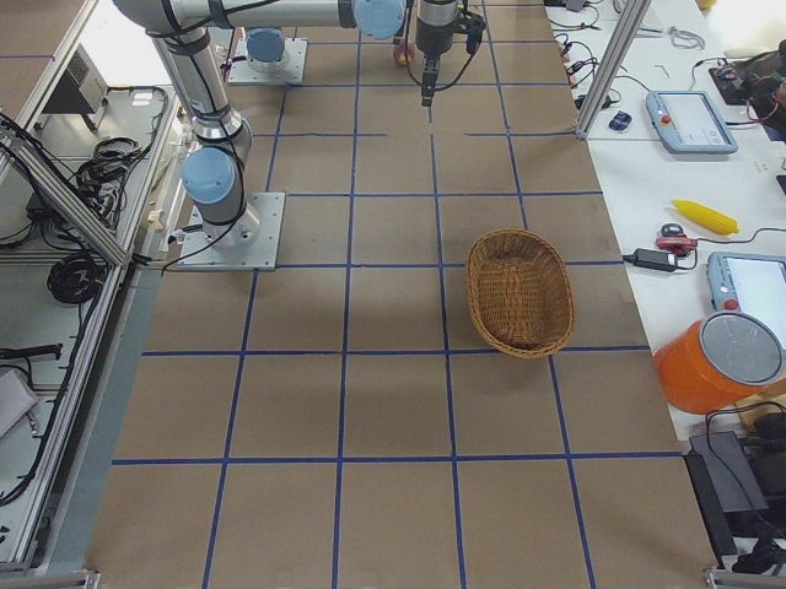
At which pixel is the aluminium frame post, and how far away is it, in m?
(629, 28), 1.100 m
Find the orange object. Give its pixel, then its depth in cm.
(720, 361), 91.2 cm
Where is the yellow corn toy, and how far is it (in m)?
(700, 216), 1.308 m
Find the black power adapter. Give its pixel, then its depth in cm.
(642, 255), 125.9 cm
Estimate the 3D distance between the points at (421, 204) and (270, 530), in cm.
88.2
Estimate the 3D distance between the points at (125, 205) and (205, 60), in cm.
149.6
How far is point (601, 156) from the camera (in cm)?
147.8
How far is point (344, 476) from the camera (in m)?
0.930
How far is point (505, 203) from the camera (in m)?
1.284
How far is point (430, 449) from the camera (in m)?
0.955
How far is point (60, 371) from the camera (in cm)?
173.0
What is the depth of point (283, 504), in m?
0.908
